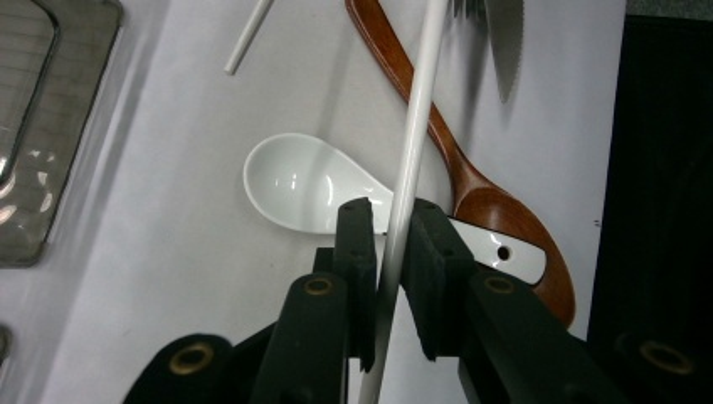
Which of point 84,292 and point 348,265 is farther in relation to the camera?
point 84,292

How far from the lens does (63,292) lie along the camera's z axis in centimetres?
17.8

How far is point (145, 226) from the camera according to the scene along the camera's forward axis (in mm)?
180

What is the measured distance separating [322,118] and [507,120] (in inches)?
3.54

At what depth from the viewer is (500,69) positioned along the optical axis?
0.161 metres

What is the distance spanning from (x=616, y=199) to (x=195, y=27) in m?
0.248

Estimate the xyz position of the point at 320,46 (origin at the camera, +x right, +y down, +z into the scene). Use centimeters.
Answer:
(-1.8, -8.1, 18.9)

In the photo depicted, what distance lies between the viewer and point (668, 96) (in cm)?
22.0

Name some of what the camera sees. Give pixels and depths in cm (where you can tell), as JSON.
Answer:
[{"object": "white chopstick", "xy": [412, 127]}, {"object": "wooden spoon", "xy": [470, 184], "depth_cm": 15.9}]

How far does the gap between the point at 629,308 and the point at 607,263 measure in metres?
0.025

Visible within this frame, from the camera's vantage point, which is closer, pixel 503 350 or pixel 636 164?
pixel 503 350

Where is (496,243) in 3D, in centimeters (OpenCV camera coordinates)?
(5.8, 1.7, 14.7)

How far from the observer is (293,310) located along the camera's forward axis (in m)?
0.064

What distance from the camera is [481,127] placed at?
17.4 centimetres

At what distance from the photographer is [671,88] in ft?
0.727

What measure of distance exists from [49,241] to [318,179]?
14.2 cm

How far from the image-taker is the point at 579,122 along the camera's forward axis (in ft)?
0.562

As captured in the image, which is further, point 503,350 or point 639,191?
point 639,191
